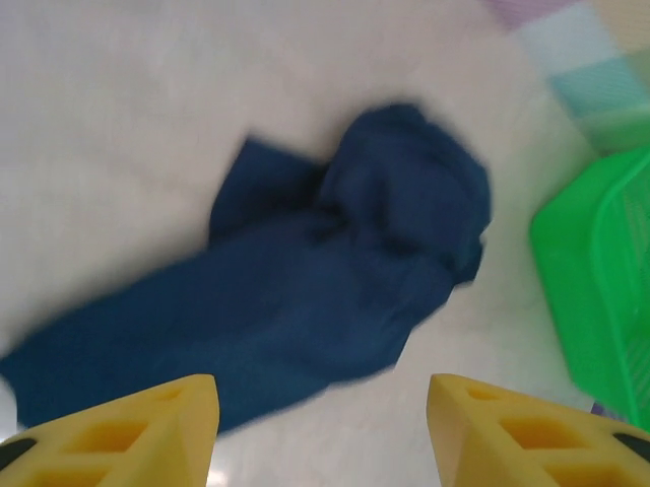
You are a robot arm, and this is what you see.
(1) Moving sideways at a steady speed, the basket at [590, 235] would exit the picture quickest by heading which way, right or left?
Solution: Right
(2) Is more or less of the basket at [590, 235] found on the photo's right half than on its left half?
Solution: More
